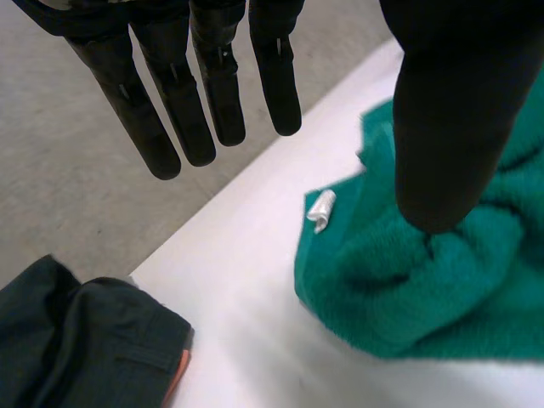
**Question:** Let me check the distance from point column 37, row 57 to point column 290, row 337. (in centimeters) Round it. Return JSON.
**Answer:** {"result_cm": 62}

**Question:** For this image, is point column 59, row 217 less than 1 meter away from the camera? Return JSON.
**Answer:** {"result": true}

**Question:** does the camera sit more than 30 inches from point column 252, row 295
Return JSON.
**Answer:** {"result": false}

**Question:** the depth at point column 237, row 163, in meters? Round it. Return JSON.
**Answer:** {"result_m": 0.75}

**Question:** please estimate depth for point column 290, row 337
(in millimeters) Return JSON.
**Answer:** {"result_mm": 260}

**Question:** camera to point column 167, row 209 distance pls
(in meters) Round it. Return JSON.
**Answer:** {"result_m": 0.68}

